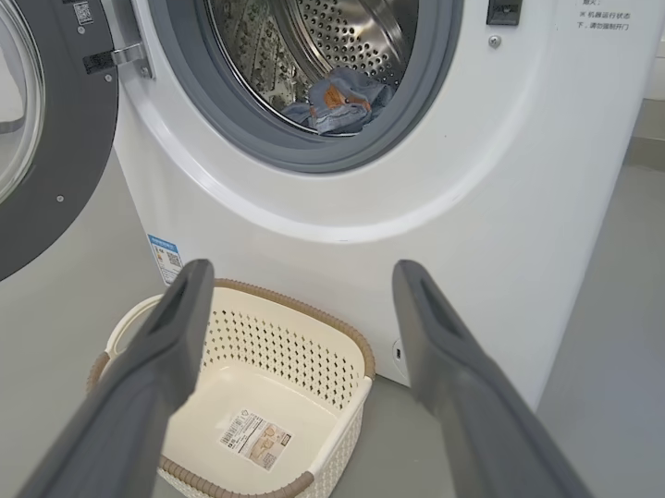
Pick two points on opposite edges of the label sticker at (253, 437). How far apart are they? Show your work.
Actual size ≈ 7.0 cm
Endpoints: (229, 425), (281, 452)
Size in pixels = sqrt((281 - 229)^2 + (452 - 425)^2) = 59 px
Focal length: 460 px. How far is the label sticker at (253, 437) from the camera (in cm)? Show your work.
Distance from the camera = focal length * actual size / size in pixels = 460 * 7.0 / 59 = 54.6 cm
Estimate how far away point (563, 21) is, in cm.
27.6
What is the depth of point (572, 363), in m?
0.577
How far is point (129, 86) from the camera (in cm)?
53.9
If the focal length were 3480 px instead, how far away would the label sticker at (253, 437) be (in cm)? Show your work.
Distance from the camera = focal length * actual size / size in pixels = 3480 * 7.0 / 59 = 412.9 cm
